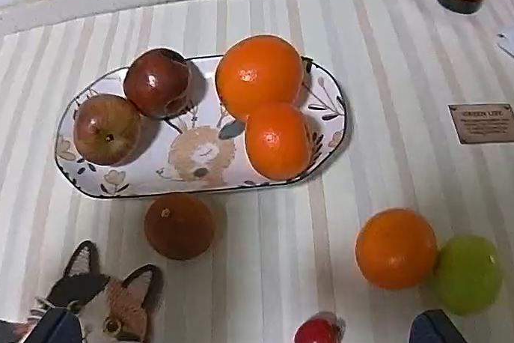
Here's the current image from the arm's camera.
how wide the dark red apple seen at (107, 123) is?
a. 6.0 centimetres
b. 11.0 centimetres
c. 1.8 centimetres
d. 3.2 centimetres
a
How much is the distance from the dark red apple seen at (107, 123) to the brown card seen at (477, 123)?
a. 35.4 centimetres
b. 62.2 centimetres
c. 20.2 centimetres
a
